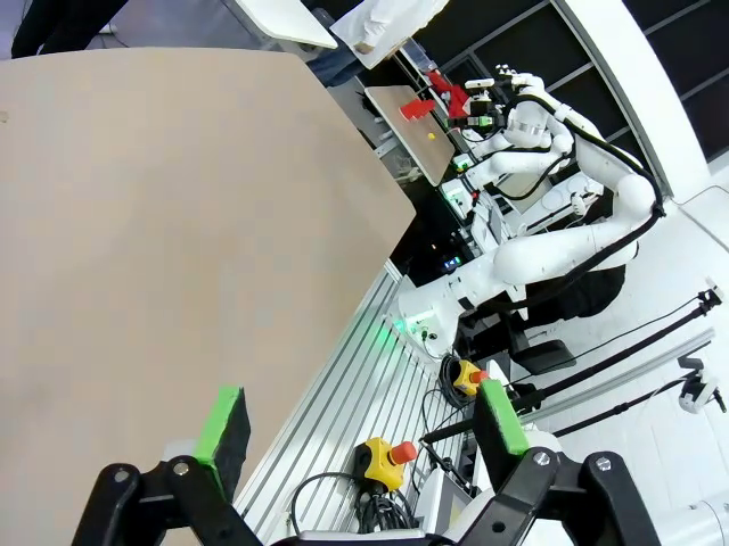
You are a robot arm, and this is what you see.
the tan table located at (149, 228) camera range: 43.0 cm
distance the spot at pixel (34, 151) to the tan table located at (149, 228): 16.9 cm
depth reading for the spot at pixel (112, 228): 38.7 cm
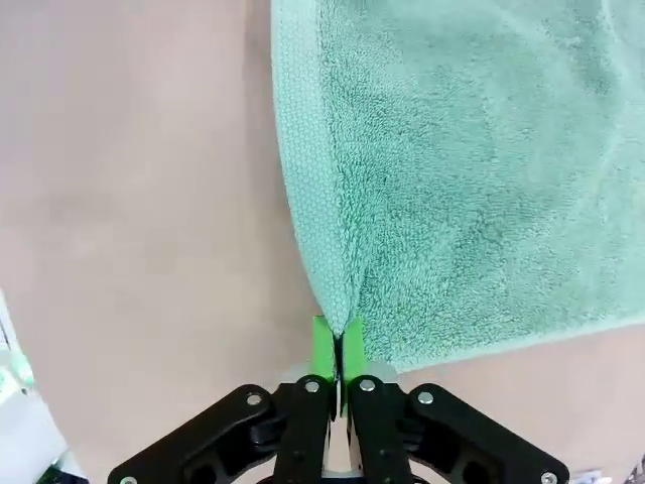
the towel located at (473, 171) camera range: 14.9 cm
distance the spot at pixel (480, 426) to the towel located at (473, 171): 10.8 cm
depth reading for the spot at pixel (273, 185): 15.7 cm
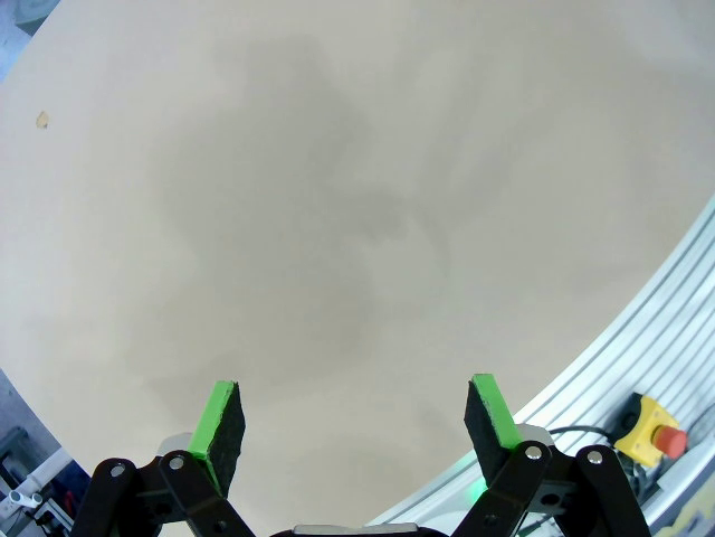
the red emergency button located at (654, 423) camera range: 39.8 cm
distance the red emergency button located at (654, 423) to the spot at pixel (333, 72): 54.1 cm
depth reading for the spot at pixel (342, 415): 31.7 cm
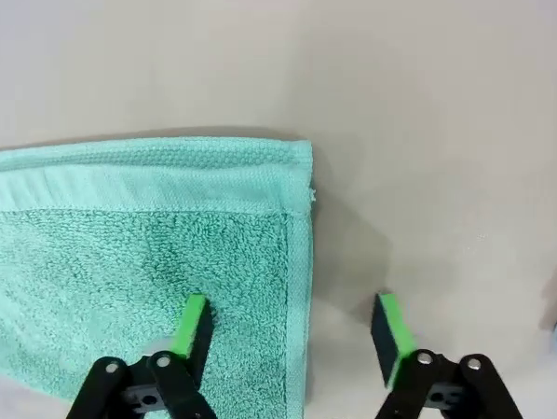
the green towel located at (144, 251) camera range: 13.4 cm
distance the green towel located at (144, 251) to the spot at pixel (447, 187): 12.7 cm
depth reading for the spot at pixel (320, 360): 16.5 cm
